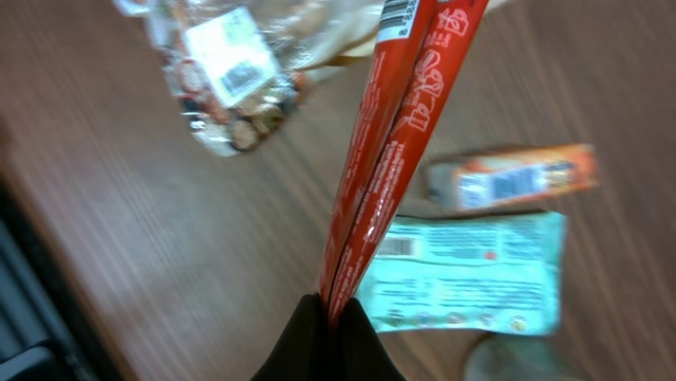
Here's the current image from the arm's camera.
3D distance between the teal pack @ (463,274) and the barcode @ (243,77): 180mm.
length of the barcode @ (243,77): 23mm.
